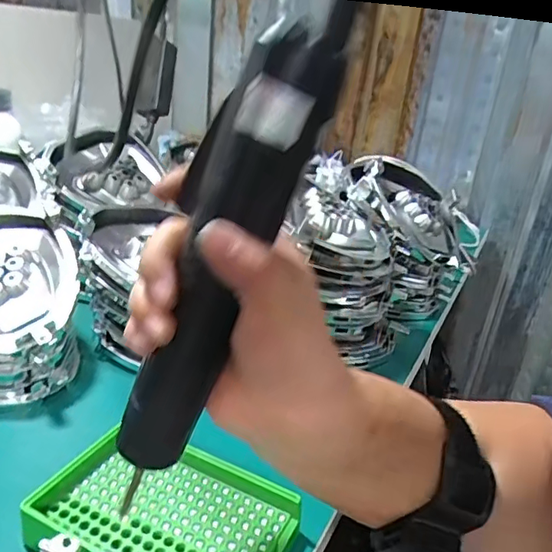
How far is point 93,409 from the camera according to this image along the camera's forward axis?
0.410m

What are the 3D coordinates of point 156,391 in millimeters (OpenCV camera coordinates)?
(-54, 52, 235)

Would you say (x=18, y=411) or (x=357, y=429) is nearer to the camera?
(x=357, y=429)

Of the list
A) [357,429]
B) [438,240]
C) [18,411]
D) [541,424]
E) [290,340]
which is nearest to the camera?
[290,340]

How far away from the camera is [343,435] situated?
0.235 metres

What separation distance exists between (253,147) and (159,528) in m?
0.228

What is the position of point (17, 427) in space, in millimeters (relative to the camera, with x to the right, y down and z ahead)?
(-195, 114, 392)

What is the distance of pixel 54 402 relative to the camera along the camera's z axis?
1.377 ft

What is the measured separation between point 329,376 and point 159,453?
8.9cm

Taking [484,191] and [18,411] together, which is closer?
[18,411]

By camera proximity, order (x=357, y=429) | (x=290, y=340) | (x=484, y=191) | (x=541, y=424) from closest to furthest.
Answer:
(x=290, y=340) → (x=357, y=429) → (x=541, y=424) → (x=484, y=191)

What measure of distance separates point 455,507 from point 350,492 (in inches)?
2.13

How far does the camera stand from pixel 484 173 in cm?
94.0

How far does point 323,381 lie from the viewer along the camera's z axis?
0.220 meters

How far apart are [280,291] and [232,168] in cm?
5.2

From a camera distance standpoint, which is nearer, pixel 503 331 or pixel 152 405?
pixel 152 405

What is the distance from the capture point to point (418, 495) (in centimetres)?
26.0

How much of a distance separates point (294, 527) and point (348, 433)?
0.109 metres

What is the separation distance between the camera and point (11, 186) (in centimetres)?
56.3

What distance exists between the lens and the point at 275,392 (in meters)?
0.222

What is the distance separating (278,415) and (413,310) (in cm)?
39.3

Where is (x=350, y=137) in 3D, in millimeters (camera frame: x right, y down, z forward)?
(148, -274, 1028)

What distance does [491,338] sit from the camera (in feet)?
3.455
